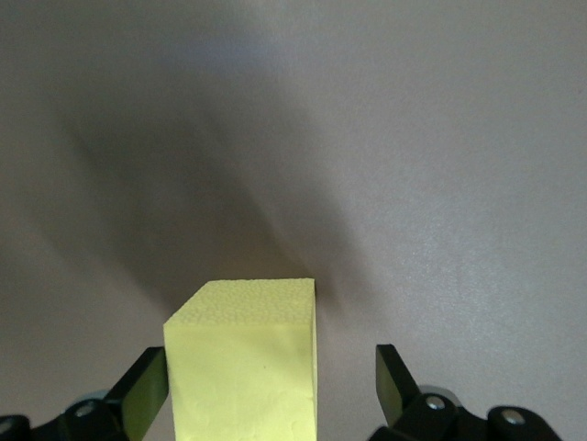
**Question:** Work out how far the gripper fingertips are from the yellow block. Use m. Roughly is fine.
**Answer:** 0.04m

